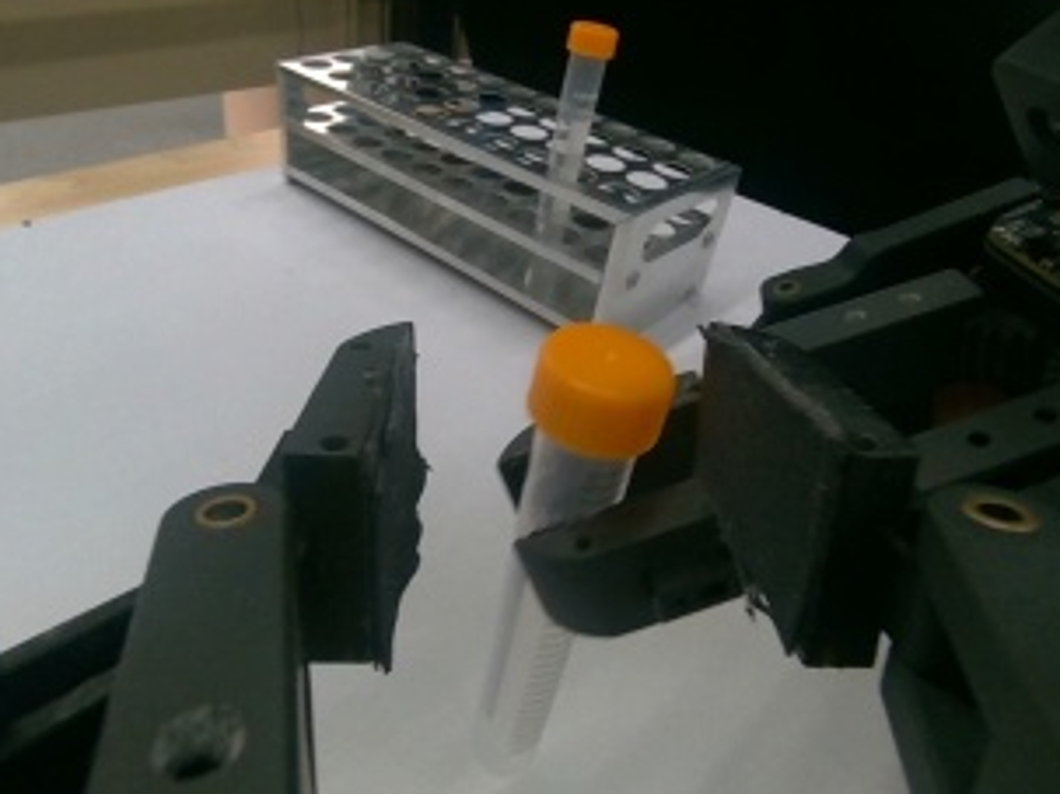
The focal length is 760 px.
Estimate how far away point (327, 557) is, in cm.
8.1
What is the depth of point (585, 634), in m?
0.13
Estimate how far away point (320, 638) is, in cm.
8.3
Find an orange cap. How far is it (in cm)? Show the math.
Location: (603, 372)
Edge pixels: (537, 374), (669, 407)
Size in the image = sqrt((669 - 537)^2 + (407 - 374)^2) = 136 px
Actual size ≈ 2.1 cm
Depth = focal length * actual size / size in the image = 760 * 2.1 / 136 = 11.7 cm
